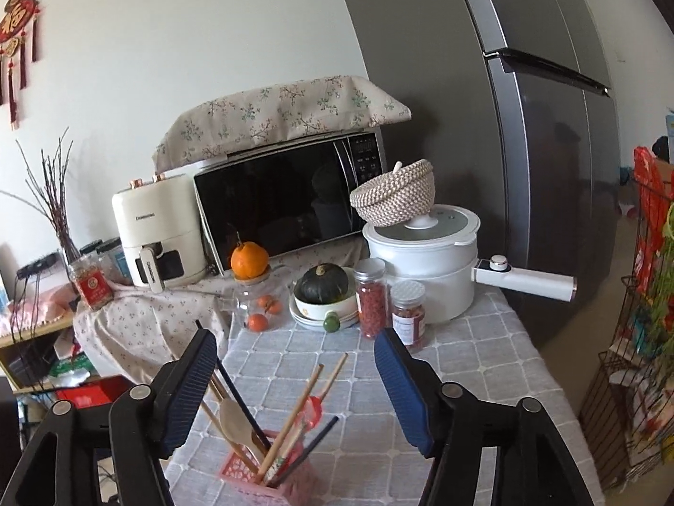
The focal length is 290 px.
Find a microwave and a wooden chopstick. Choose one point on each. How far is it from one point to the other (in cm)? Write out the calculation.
Microwave: pixel (280, 196), depth ≈ 66.0 cm
Wooden chopstick: pixel (267, 463), depth ≈ 22.9 cm
Difference in the image plane ≈ 33.5 cm
Depth difference = 66.0 - 22.9 = 43.1 cm
Distance = sqrt(difference in the image plane^2 + depth difference^2) = sqrt(33.5^2 + 43.1^2) = 54.6 cm
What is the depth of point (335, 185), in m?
0.679
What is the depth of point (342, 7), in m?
0.771
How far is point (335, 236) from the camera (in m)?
0.721
